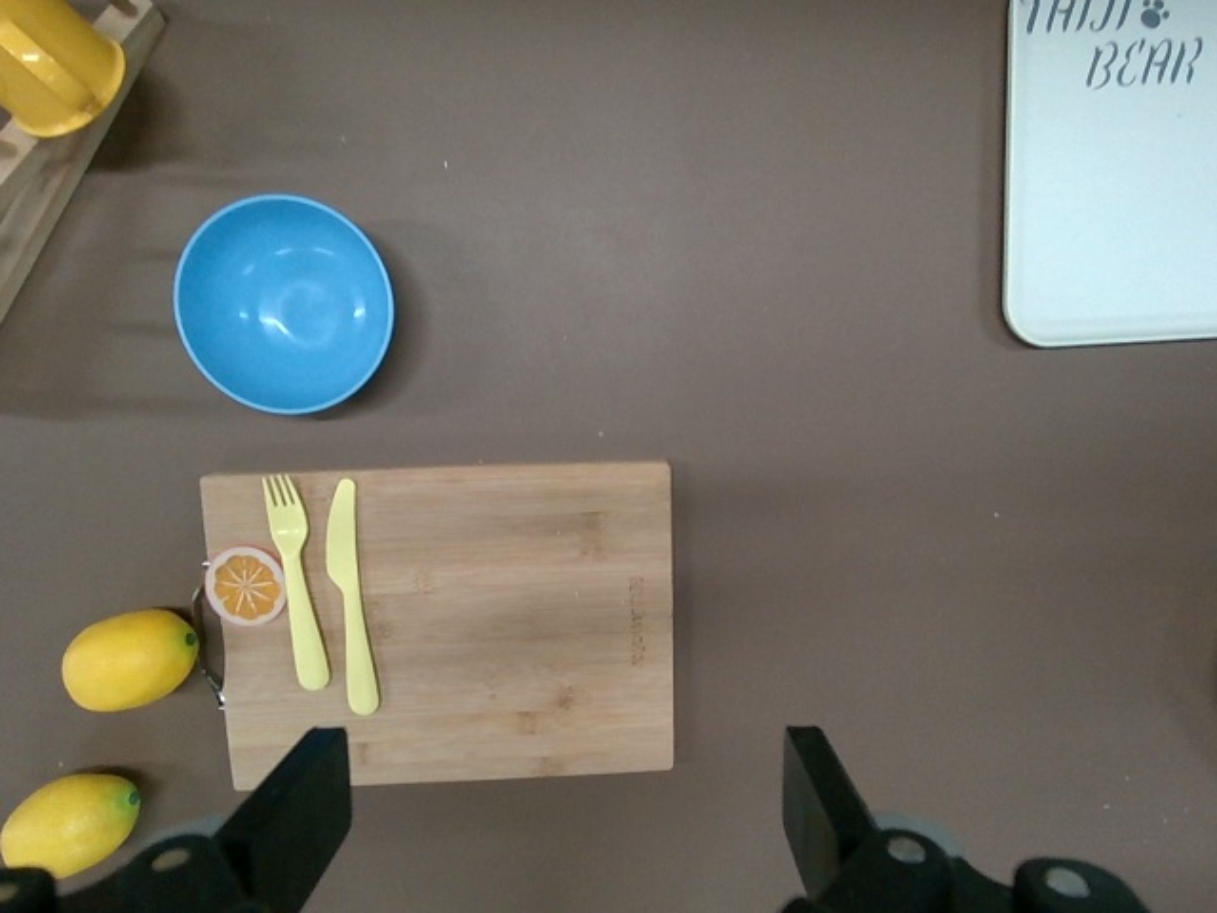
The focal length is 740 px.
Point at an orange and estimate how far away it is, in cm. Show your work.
Location: (248, 594)
Edge pixels: (206, 585), (284, 585)
Size in pixels = 284 - 206 = 78 px
Physical size: about 5.5 cm
Depth = focal length * physical size / size in pixels = 740 * 5.5 / 78 = 52.2 cm
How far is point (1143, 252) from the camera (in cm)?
53.5
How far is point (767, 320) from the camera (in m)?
0.528
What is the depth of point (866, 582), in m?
0.560
